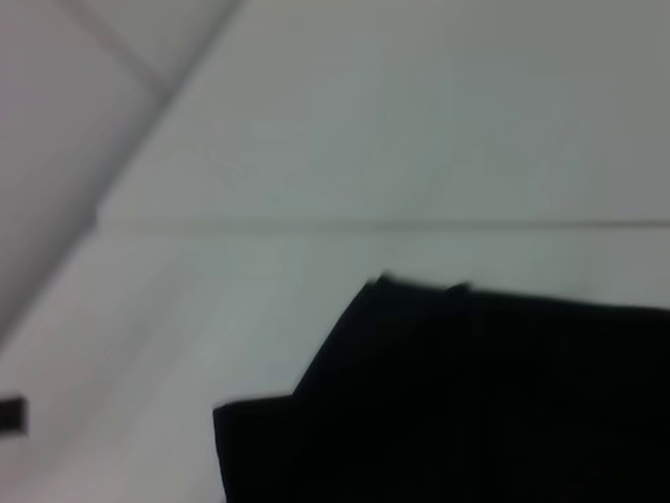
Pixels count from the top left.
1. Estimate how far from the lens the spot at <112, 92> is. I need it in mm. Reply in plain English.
The spot at <112, 92> is at a depth of 870 mm.
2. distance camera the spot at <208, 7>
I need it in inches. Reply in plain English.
Along the camera's viewing axis, the spot at <208, 7> is 37.3 in out.
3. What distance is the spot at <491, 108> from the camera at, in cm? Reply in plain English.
Along the camera's viewing axis, the spot at <491, 108> is 55.1 cm out.
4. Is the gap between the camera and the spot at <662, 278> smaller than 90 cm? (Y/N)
Y
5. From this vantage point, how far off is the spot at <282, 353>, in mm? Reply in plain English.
In this image, the depth of the spot at <282, 353> is roughly 517 mm.
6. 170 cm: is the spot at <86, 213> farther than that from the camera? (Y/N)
N
